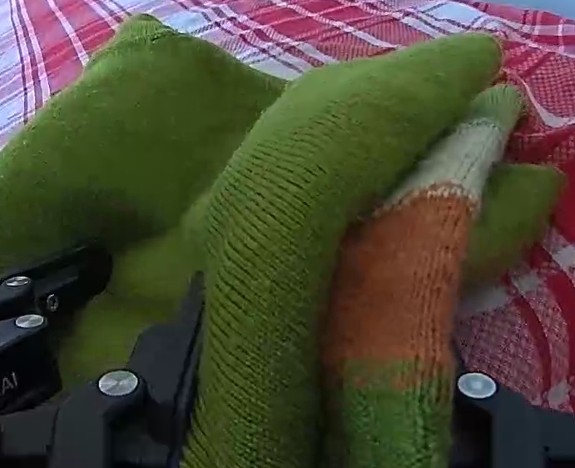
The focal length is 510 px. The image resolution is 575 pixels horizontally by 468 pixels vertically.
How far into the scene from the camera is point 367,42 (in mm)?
320

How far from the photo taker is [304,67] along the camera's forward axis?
310 millimetres

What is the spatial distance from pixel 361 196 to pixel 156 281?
3.15 inches

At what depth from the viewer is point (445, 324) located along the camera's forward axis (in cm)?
8.9

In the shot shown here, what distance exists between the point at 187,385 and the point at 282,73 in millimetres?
259

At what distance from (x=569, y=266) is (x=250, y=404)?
0.362 ft

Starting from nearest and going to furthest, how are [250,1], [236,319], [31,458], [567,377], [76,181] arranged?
[31,458], [236,319], [567,377], [76,181], [250,1]

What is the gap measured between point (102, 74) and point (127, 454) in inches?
5.49

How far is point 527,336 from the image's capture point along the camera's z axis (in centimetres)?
13.5

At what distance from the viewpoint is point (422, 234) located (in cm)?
9.9

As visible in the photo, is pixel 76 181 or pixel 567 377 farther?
pixel 76 181

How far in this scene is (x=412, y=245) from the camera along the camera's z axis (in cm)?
9.8

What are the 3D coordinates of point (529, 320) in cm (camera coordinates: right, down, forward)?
(7.0, 2.7, 13.7)

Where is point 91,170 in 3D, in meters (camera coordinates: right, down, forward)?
(-0.064, -0.019, 0.158)

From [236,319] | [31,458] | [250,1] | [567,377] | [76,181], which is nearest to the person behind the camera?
[31,458]

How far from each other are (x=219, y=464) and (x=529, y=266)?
0.109m

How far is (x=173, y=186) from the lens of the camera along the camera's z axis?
16.9 cm

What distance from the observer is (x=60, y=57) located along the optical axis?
1.452ft

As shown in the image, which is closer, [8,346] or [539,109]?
[8,346]

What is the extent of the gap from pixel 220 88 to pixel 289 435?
0.448ft

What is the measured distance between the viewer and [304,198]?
0.099 metres

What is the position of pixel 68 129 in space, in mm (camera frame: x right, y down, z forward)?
(-74, -33, 158)

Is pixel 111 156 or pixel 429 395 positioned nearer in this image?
pixel 429 395
